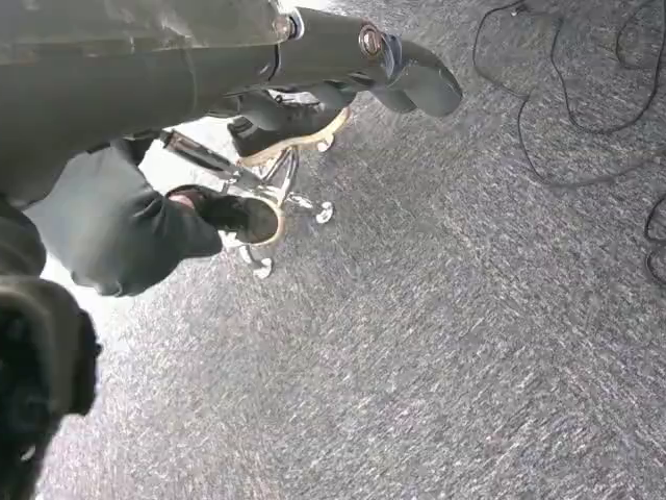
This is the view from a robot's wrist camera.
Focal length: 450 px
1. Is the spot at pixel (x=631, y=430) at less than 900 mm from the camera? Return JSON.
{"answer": true}
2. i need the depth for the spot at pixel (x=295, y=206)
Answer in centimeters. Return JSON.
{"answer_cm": 110.3}
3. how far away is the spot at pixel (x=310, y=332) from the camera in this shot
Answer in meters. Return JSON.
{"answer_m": 0.911}
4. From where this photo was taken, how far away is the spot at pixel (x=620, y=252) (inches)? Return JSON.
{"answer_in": 22.1}
